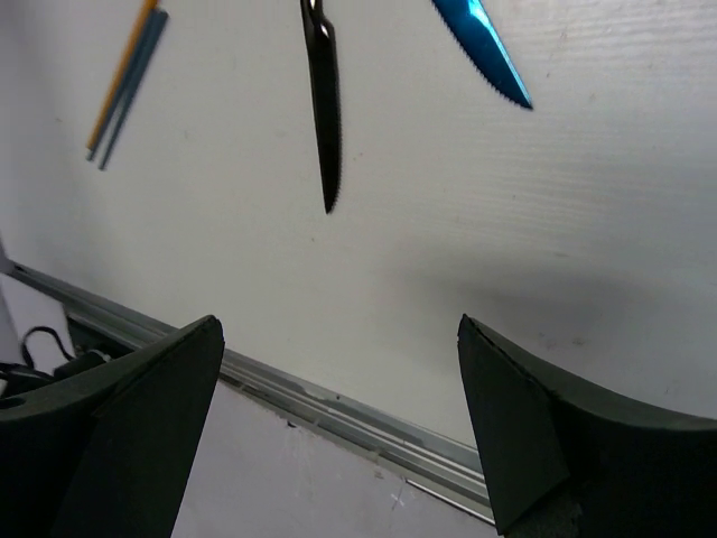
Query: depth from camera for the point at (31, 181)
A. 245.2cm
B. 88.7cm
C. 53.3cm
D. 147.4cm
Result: C. 53.3cm
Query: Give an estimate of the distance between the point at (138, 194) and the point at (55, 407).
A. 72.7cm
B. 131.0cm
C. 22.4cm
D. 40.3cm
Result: D. 40.3cm
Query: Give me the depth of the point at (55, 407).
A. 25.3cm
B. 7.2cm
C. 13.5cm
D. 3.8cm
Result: B. 7.2cm
